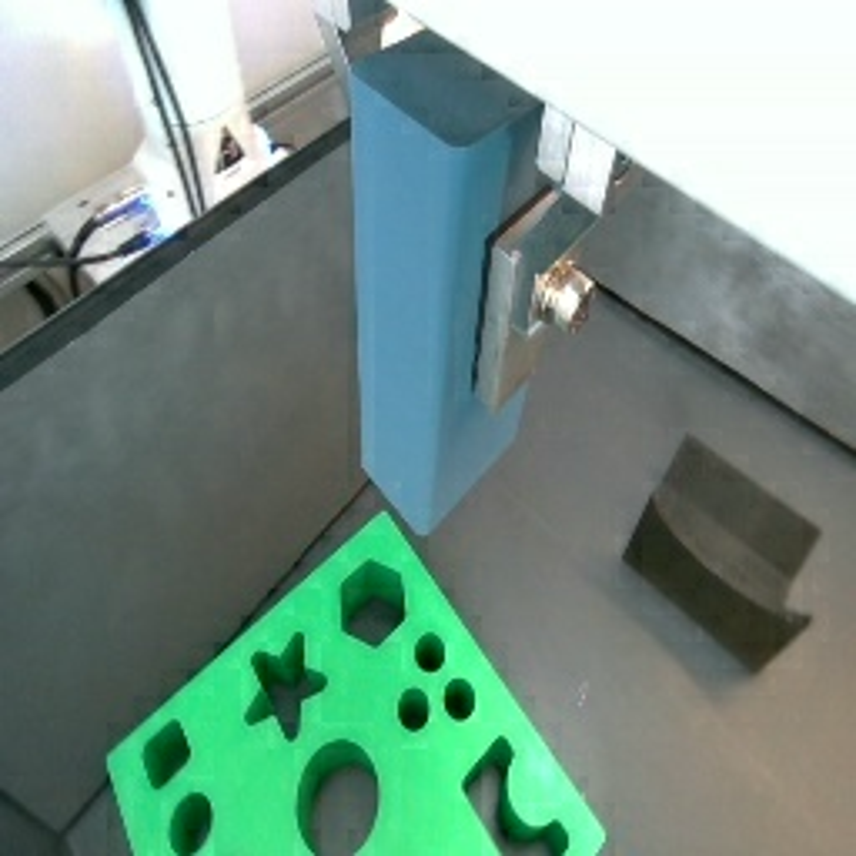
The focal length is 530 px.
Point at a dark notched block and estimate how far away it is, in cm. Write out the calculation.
Pixel: (710, 540)
Opposite edges: (688, 611), (771, 498)
Size in pixels = √((771 − 688)² + (611 − 498)²) = 140 px
True size ≈ 11.0 cm
Distance from the camera = focal length × true size ÷ size in pixels = 530 × 11.0 ÷ 140 = 41.6 cm
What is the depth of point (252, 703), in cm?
35.9
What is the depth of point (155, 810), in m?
0.326
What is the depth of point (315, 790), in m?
0.367
